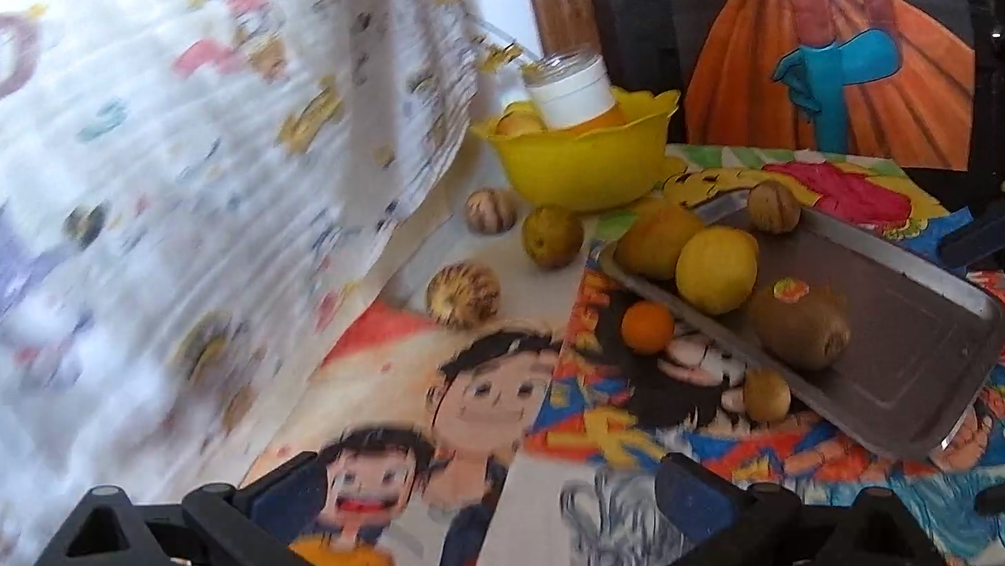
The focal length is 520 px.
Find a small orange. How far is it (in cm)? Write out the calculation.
Pixel: (646, 324)
Edges: (624, 316), (671, 340)
Span in pixels = sqrt((671 - 624)**2 + (340 - 316)**2) = 53 px
Real span ~ 3.3 cm
Depth = focal length * real span / span in pixels = 520 * 3.3 / 53 = 32.4 cm
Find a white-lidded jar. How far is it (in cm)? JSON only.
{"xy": [569, 86], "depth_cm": 43.8}
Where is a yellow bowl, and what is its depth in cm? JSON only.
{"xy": [604, 168], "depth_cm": 45.1}
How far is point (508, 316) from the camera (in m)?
0.39
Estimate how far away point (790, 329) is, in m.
0.25
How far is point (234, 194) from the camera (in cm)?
20.4
